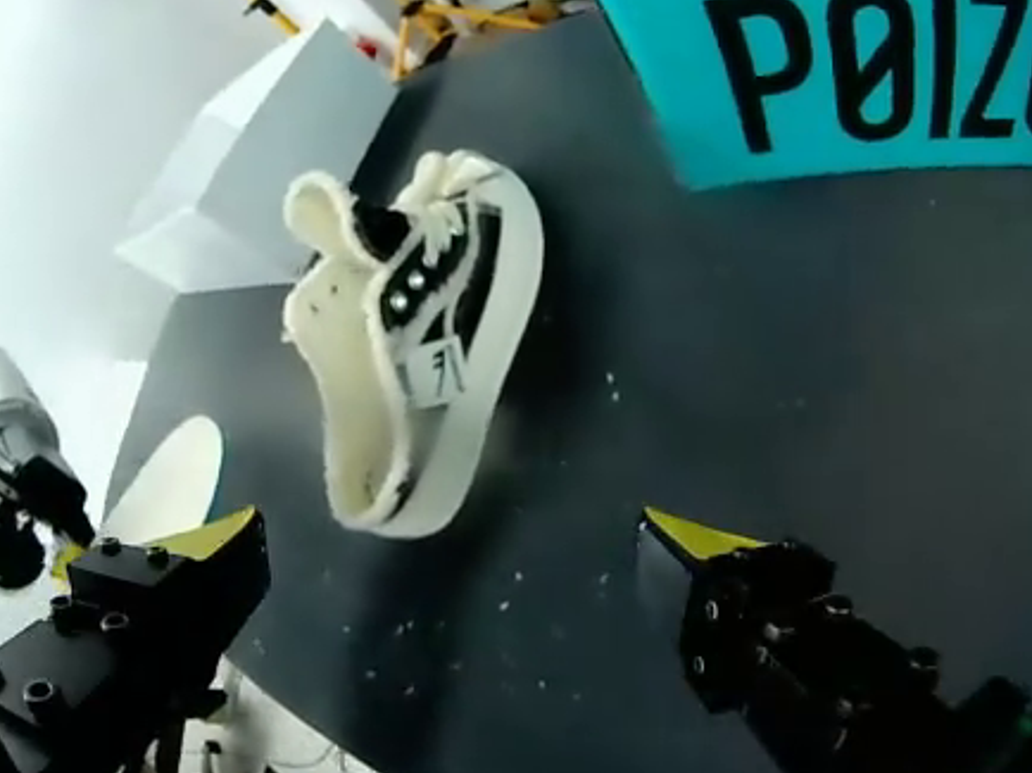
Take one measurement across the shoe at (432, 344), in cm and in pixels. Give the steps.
Real size ~ 13.8 cm
Edges: (288, 344), (519, 344)
Size in pixels = 519 - 288 = 231 px
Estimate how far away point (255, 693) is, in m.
1.214
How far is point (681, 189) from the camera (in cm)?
28.4
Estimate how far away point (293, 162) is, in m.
0.479
